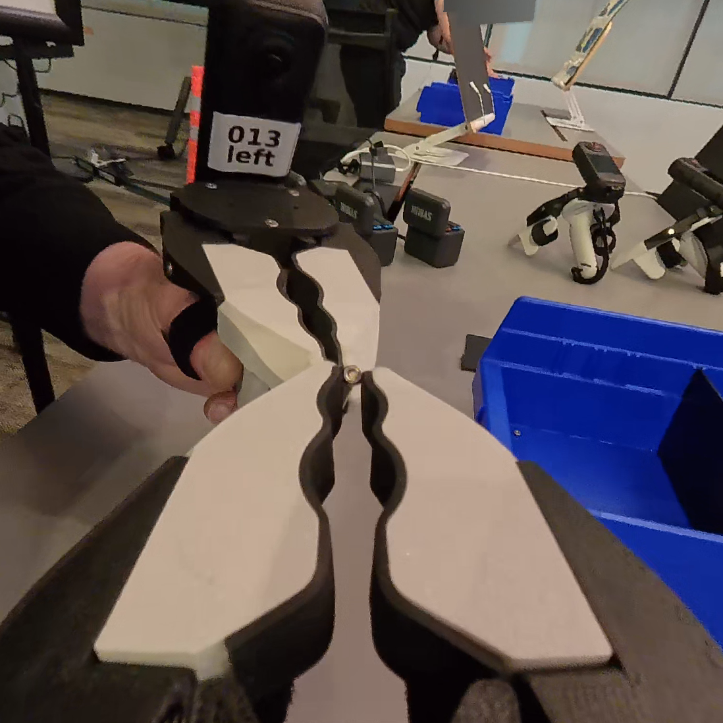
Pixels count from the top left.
| point column 82, row 679 depth from viewpoint | 58 mm |
| point column 600, row 2/point column 521, row 561 farther from lens | Point column 600, row 2 |
| proximity winner point column 494, row 509 vs point column 675, row 701 | Point column 675, row 701 |
| range point column 82, row 679 to point column 709, row 587 | 244 mm |
| camera range to point column 709, row 587 | 215 mm |
